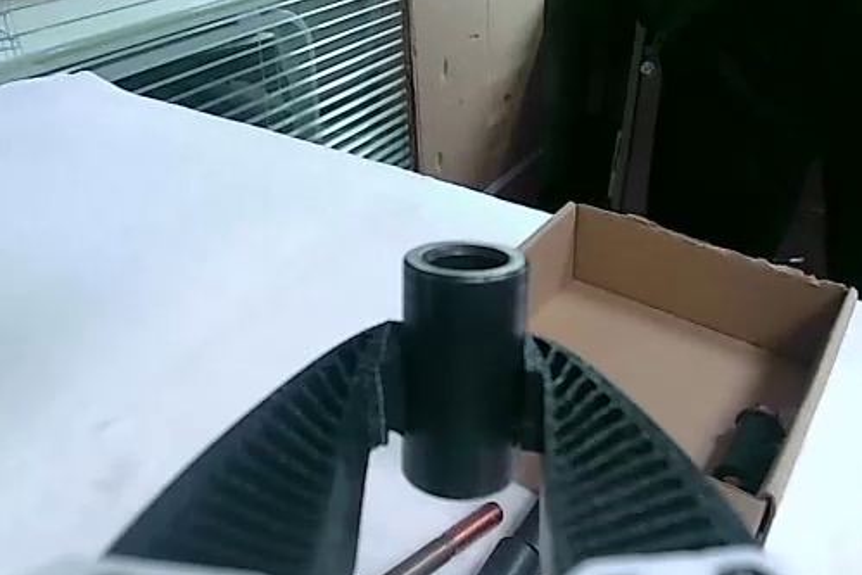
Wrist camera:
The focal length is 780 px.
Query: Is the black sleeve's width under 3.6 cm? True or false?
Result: True
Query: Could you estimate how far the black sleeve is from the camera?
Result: Approx. 12.0 cm
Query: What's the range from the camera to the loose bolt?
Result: Approx. 29.2 cm
